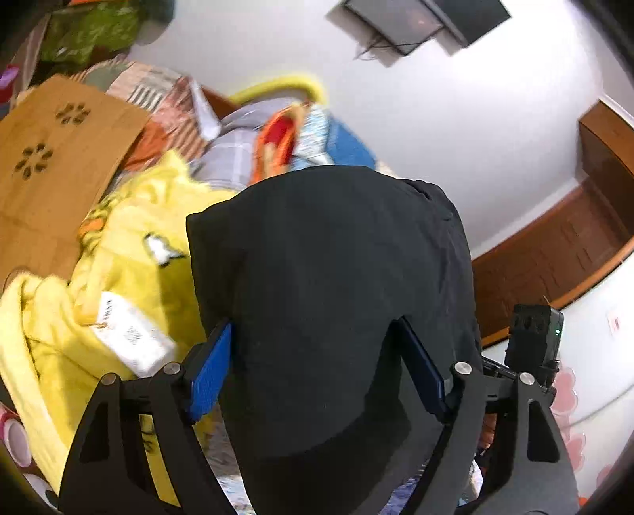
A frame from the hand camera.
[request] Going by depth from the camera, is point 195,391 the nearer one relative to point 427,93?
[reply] yes
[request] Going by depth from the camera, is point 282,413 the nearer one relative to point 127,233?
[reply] yes
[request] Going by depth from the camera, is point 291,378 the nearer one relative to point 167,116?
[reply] yes
